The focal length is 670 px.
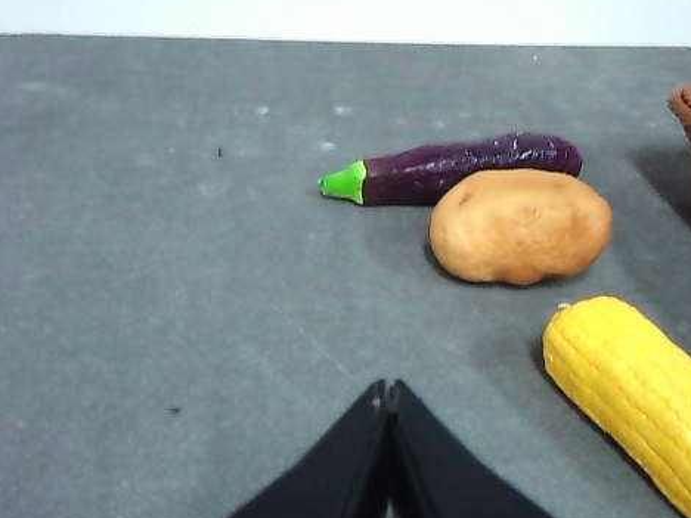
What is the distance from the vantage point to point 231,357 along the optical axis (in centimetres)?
30.3

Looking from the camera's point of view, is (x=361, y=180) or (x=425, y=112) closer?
(x=361, y=180)

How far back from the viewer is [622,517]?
0.779 feet

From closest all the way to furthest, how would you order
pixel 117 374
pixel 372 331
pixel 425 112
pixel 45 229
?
pixel 117 374, pixel 372 331, pixel 45 229, pixel 425 112

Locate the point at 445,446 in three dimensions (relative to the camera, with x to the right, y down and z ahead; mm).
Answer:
(15, 28, 100)

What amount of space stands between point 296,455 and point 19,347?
0.138m

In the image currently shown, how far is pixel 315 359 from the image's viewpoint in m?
0.304

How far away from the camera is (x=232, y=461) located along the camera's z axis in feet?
0.842

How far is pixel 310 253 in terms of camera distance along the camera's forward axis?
1.237 feet

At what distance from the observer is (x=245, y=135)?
505mm

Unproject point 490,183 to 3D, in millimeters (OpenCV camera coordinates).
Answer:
(75, -39, 340)

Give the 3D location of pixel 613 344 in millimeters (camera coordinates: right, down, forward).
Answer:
(105, 34, 258)

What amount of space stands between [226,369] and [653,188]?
1.069 feet

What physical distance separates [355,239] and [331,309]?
6.7 cm

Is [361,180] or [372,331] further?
[361,180]

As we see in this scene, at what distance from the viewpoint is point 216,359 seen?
0.303 meters

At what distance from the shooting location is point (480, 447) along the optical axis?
263 millimetres

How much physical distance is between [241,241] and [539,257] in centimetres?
16.5

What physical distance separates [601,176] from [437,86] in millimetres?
198

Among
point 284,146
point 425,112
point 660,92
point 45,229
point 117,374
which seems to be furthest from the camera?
point 660,92

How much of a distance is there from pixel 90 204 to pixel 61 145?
9.1cm

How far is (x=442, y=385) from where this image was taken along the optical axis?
29.1 cm

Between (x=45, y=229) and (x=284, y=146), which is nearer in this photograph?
(x=45, y=229)
